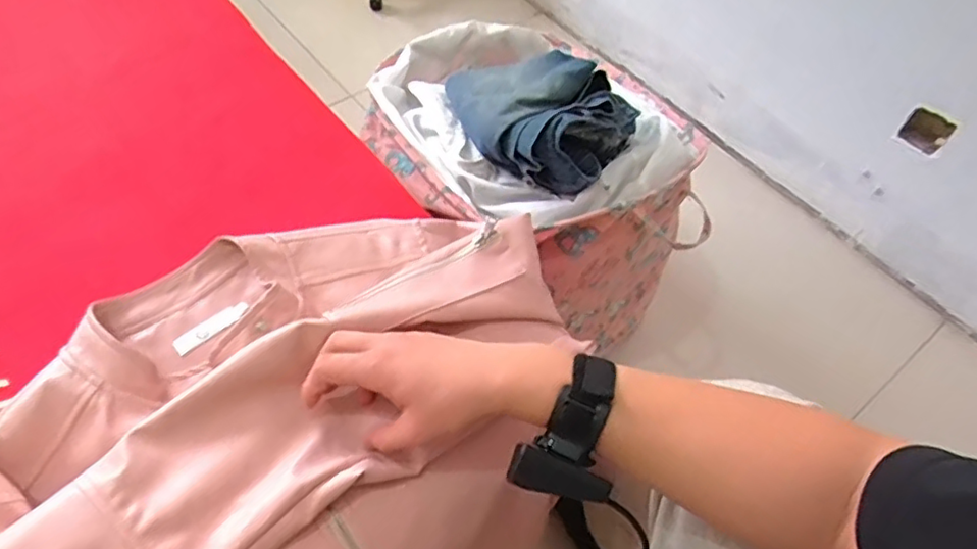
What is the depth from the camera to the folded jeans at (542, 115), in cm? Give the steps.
Edges: (459, 71), (580, 192)
True size across the line of sight ≈ 22.7 cm
Size in the image = √((580 − 459)² + (192 − 71)²) = 171 px
Focal length ≈ 630 px
Distance from the camera = focal length × true size / size in the image = 630 × 22.7 / 171 = 83.6 cm
